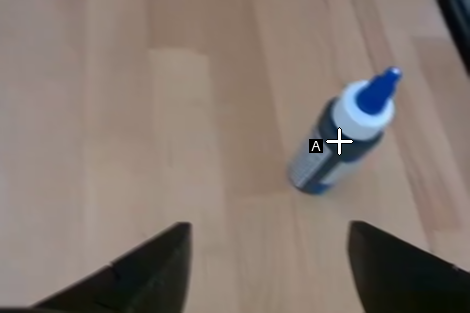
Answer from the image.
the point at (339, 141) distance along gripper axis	4 inches
